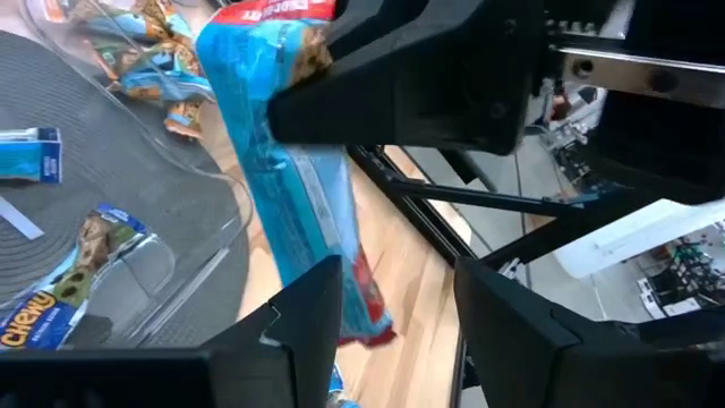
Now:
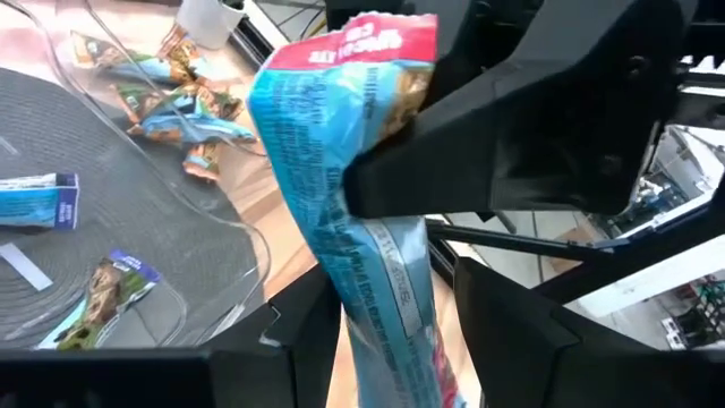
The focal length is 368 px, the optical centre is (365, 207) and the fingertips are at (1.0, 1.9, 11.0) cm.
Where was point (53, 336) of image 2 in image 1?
[49, 279]
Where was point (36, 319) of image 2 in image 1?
[31, 265]
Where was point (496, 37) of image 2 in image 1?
out of view
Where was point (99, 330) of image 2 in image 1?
[92, 275]
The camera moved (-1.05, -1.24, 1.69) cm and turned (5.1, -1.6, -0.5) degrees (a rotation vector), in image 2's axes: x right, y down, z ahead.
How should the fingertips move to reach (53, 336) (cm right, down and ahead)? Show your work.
Match in image 1: (49, 279)
Lens distortion: small
With the camera's turn undone = (49, 279) rotated by (-5.1, 1.6, 0.5) degrees = (59, 309)
Parallax in y = 309 - 336 = -27 px
Pixels from centre = 309 - 207 = 102 px
Depth = (focal length × move down - pixels from centre × move ahead) / parallax = (368 × (-1.24) - 102 × 1.69) / (-27) = (-456.32 - 172.38) / (-27) = -628.7 / (-27) = 23.3 cm
Right of the camera ≈ -20.0 cm
Down from the camera ≈ 8.3 cm
From the fingertips = (right, down, depth) - fingertips = (-20.0, 8.3, 23.3) - (1.0, 1.9, 11.0) = (-21.0, 6.4, 12.3) cm
If I closed now, would that point be between the fingertips? no
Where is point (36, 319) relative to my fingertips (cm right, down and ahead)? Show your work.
Match in image 1: (31, 265)
Lens distortion: small
With the camera's turn undone = (31, 265) rotated by (-5.1, 1.6, 0.5) degrees = (43, 294)
Parallax in y = 294 - 319 = -25 px
Pixels from centre = 294 - 207 = 87 px
Depth = (focal length × move down - pixels from centre × move ahead) / parallax = (368 × (-1.24) - 87 × 1.69) / (-25) = (-456.32 - 147.03) / (-25) = -603.35 / (-25) = 24.1 cm
Right of the camera ≈ -21.8 cm
Down from the camera ≈ 7.4 cm
From the fingertips = (right, down, depth) - fingertips = (-21.8, 7.4, 24.1) - (1.0, 1.9, 11.0) = (-22.8, 5.5, 13.1) cm
If I closed now, would that point be between the fingertips? no
